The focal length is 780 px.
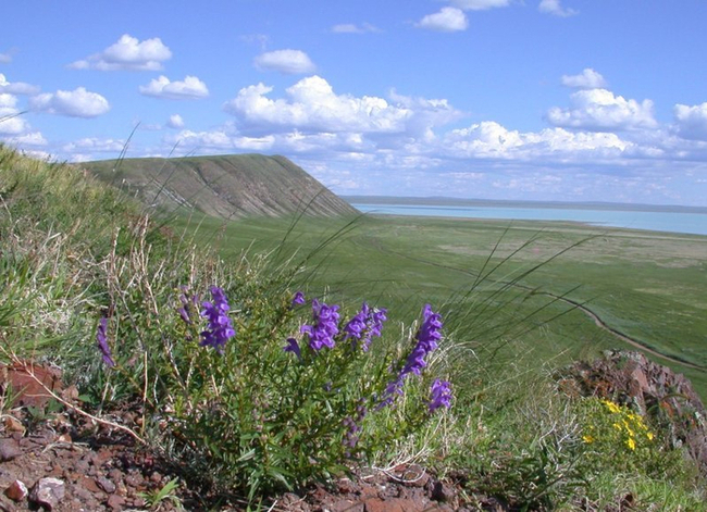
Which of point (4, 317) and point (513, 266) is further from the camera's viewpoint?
point (513, 266)

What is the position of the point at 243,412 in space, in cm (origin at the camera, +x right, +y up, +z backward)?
(-45, -64, -318)

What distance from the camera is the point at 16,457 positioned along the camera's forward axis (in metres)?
3.21

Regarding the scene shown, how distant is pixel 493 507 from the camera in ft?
12.2

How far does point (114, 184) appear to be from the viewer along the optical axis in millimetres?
11328

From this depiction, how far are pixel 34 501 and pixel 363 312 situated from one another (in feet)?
5.17

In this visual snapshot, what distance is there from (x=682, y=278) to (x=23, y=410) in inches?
1552

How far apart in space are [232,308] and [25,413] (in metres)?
1.80

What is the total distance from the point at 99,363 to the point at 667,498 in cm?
328

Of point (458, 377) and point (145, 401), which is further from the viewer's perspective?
point (458, 377)

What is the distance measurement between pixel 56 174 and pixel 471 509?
8423mm

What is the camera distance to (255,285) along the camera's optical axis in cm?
589

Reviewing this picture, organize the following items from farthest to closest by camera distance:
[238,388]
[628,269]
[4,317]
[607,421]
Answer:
1. [628,269]
2. [607,421]
3. [4,317]
4. [238,388]

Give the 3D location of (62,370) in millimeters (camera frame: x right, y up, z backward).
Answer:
(-1514, -594, -4051)

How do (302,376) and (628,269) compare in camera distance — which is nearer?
(302,376)

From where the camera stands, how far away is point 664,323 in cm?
2503

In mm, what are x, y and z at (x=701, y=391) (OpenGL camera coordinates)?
(7295, -2854, -16344)

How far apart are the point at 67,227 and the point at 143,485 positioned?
395 cm

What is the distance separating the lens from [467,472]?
12.9ft

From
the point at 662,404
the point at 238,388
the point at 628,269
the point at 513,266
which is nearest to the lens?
the point at 238,388

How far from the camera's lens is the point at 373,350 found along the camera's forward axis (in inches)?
231

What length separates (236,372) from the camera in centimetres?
341

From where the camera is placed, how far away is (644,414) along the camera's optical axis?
7.20 metres
